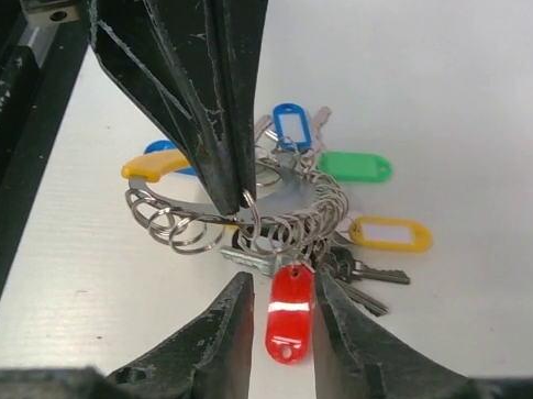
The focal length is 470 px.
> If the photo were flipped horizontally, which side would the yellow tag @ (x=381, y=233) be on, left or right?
left
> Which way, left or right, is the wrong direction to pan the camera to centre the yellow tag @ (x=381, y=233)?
left
